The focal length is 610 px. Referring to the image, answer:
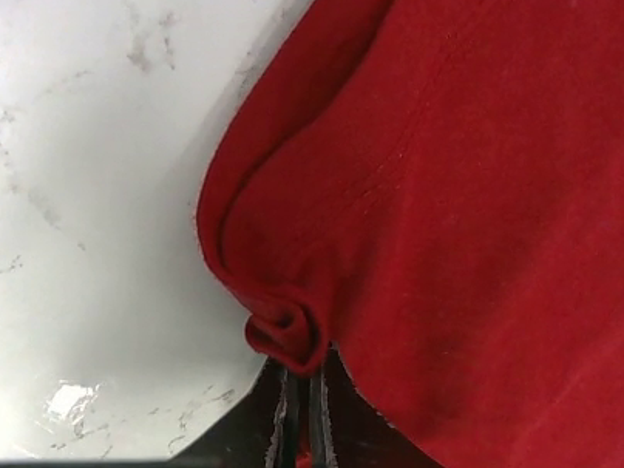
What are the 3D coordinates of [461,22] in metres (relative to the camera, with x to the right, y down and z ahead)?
(0.033, -0.046, 0.137)

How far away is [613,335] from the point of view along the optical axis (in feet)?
0.611

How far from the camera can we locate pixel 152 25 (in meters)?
0.114

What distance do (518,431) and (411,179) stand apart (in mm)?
94

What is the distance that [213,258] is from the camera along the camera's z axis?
13.1cm

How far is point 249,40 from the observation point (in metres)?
0.122

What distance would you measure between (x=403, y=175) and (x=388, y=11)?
0.036m

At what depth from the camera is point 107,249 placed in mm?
125

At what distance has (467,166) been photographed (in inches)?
5.90

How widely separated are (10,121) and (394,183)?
0.081m

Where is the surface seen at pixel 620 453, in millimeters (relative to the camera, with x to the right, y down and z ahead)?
(113, 80, 214)

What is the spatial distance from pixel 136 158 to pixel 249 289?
0.119 feet

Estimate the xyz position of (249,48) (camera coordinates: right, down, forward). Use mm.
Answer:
(-12, -36, 122)

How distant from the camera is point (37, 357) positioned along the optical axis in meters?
0.127

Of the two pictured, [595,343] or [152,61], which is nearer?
[152,61]

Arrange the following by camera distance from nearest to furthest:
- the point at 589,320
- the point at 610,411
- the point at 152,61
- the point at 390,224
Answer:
1. the point at 152,61
2. the point at 390,224
3. the point at 589,320
4. the point at 610,411

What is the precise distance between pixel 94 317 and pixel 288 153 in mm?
54

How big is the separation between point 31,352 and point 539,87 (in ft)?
0.431

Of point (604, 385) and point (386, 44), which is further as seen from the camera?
point (604, 385)

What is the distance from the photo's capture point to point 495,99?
0.146 metres

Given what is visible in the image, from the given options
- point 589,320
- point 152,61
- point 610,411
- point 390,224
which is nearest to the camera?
point 152,61

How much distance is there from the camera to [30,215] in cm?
11.7

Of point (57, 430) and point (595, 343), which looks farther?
point (595, 343)
